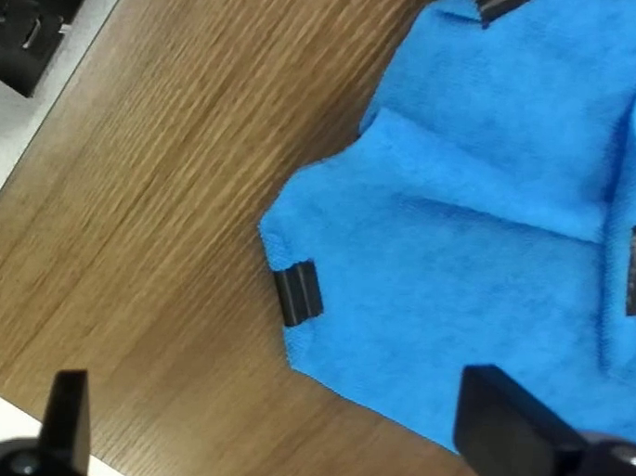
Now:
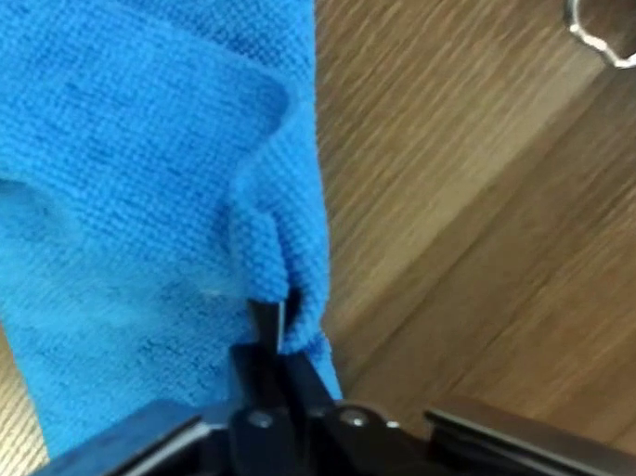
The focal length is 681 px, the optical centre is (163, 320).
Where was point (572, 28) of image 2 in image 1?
out of view
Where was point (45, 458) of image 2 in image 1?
hidden
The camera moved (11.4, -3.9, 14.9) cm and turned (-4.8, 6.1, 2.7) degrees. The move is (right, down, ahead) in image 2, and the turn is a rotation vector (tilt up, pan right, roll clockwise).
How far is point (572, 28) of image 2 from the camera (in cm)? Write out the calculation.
In image 1: out of view, so can't triangulate
Depth ≈ 18.6 cm
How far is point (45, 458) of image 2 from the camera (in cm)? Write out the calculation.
In image 1: hidden, so can't triangulate
Depth ≈ 24.6 cm
